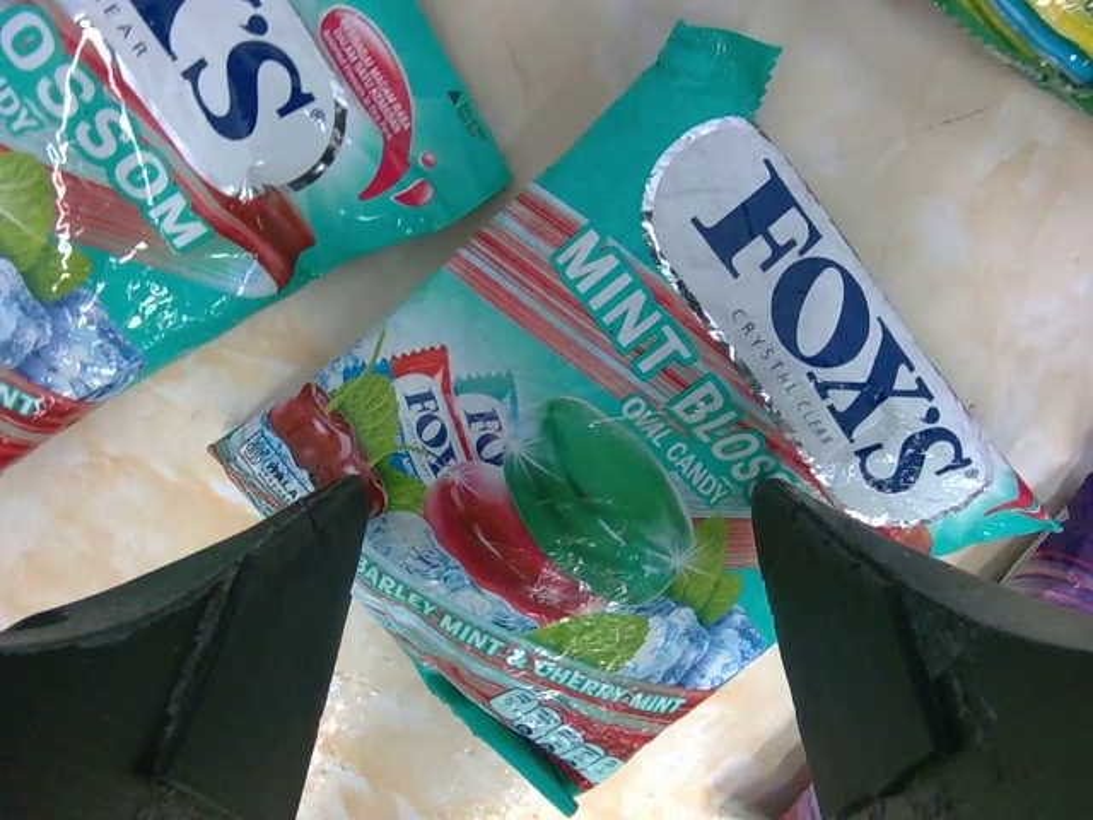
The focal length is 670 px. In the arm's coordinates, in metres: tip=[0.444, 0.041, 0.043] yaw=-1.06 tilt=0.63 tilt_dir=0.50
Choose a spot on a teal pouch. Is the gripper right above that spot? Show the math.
Teal pouch: pixel (683, 427)
Where the gripper would land: (559, 497)
Gap right in the picture ≈ 0.026 m
Gap up in the picture ≈ 0.018 m
Picture right, in the arm's axes = (cos(yaw), sin(yaw)) = (cos(-1.06), sin(-1.06)) = (0.489, -0.872)
Picture up, in the arm's axes = (-sin(yaw), cos(yaw)) = (0.872, 0.489)
Move = gap right × picture right + gap up × picture up = 0.026 × (0.489, -0.872) + 0.018 × (0.872, 0.489) = (0.028, -0.014) m
Goal = tip + move = (0.444, 0.041) + (0.028, -0.014) = (0.472, 0.027) m
Length of the move = √(0.028² + (-0.014)²) = 0.031 m
Lined up (within 0.02 m)? 0.031 ≥ 0.02, so no
